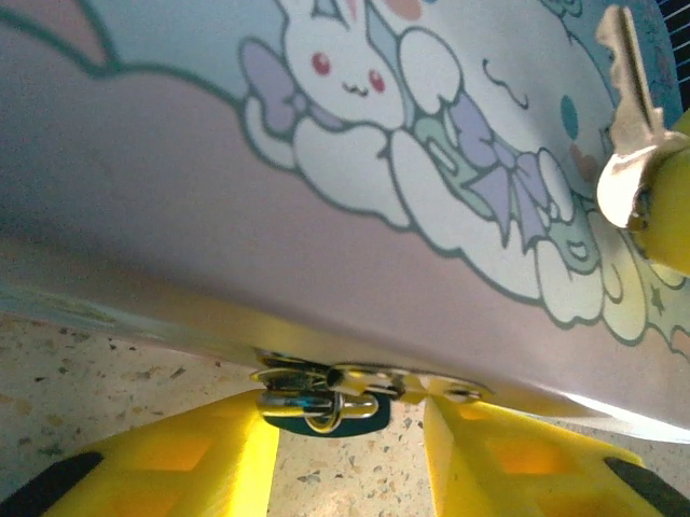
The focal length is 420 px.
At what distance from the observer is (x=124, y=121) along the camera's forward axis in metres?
0.028

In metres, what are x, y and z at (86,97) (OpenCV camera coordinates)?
(-0.017, -0.011, 0.027)

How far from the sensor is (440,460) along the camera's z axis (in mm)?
80

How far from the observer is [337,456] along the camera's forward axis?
11.3 centimetres

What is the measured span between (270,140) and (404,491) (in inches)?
4.81

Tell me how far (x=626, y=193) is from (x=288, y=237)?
5.1 centimetres

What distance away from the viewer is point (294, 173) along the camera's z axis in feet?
0.112

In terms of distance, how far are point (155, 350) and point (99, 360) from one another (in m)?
0.011

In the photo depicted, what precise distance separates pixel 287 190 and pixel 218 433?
2.08 inches

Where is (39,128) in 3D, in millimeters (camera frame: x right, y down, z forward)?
(-19, -8, 26)

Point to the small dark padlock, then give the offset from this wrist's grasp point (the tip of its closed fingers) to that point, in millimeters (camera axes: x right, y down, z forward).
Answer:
(318,411), offset (-6, -8, -21)

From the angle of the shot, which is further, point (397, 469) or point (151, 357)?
point (397, 469)

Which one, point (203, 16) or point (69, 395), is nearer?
point (203, 16)

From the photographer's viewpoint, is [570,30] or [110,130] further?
[570,30]

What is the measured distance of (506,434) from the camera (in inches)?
2.75

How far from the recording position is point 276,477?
102mm

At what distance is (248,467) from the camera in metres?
0.070

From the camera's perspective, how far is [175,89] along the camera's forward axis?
3.0 cm
